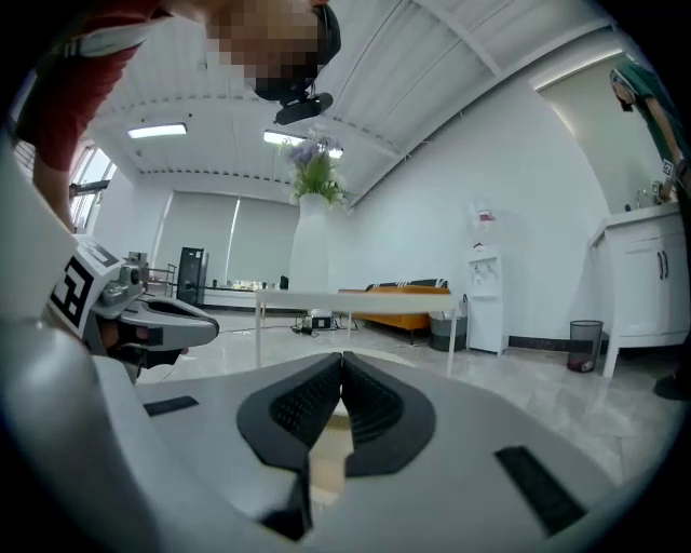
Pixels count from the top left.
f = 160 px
the surface at column 215, row 228 camera depth	2.5 m.
Euclidean the surface at column 340, row 247–the surface at column 206, row 334	3.0 m.
point-to-point distance the surface at column 215, row 228–the surface at column 328, row 187	3.2 m.
the surface at column 245, row 212 range from camera	2.7 m.
